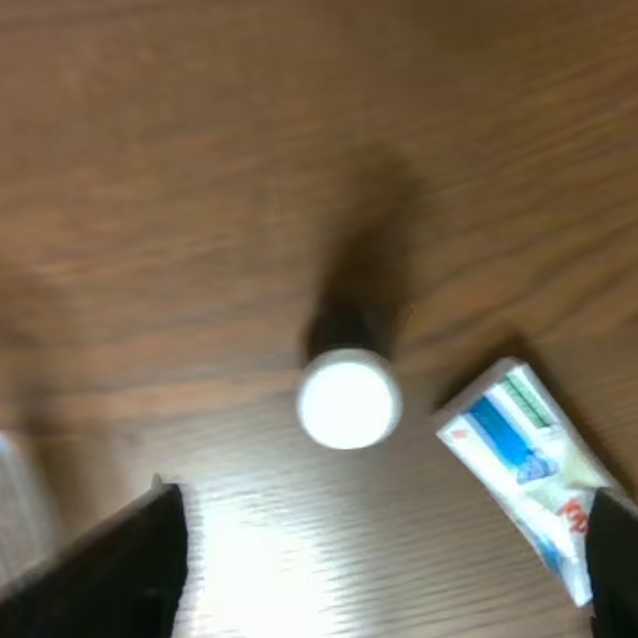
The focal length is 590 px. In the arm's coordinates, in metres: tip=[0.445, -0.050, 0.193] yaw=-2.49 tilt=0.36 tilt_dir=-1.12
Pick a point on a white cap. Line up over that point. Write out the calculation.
White cap: pixel (347, 392)
Spot straight below the gripper: (364, 409)
Error right in the picture ≈ -0.005 m
Error up in the picture ≈ 0.005 m
Picture right, in the arm's axes = (cos(yaw), sin(yaw)) = (cos(-2.49), sin(-2.49)) = (-0.795, -0.606)
Picture up, in the arm's axes = (-sin(yaw), cos(yaw)) = (0.606, -0.795)
Move = error right × picture right + error up × picture up = -0.005 × (-0.795, -0.606) + 0.005 × (0.606, -0.795) = (0.007, -0.001) m
Goal = tip + move = (0.445, -0.050) + (0.007, -0.001) = (0.452, -0.051) m
Length of the move = √(0.007² + (-0.001)²) = 0.007 m
Already lined up (within 0.02 m)? 0.007 < 0.02, so yes
